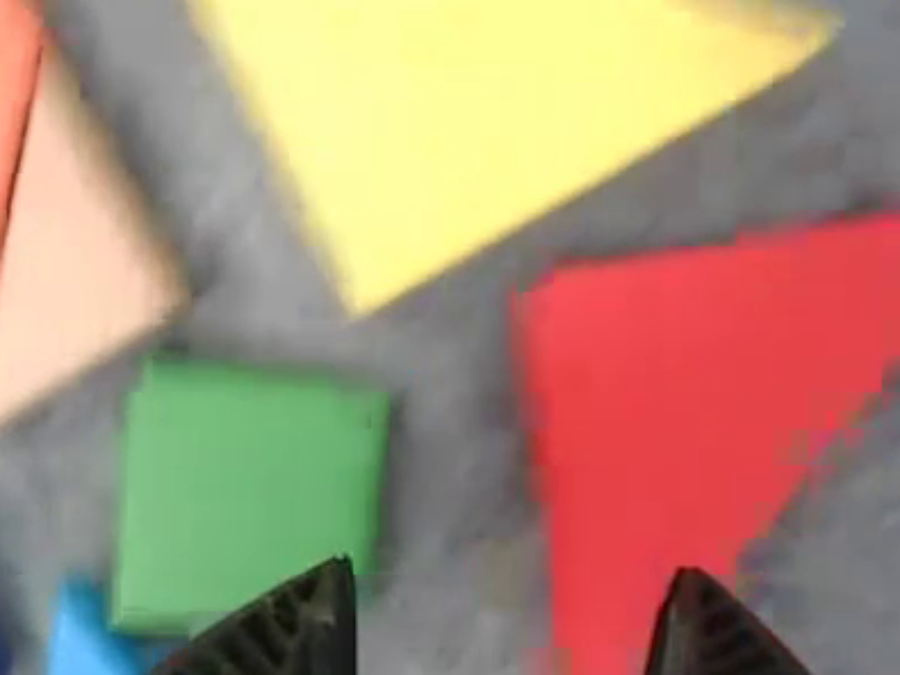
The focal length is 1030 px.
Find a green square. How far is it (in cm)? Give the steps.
Location: (249, 486)
Endpoints: (118, 491), (379, 516)
Apparent size = √((379 - 118)² + (516 - 491)²) = 262 px
Physical size ≈ 3.6 cm
Distance from the camera = focal length × physical size / apparent size = 1030 × 3.6 / 262 = 14.2 cm
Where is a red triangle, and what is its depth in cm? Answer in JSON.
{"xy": [705, 407], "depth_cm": 14.4}
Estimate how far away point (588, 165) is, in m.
0.137
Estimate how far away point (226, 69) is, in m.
0.138
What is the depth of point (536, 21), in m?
0.134
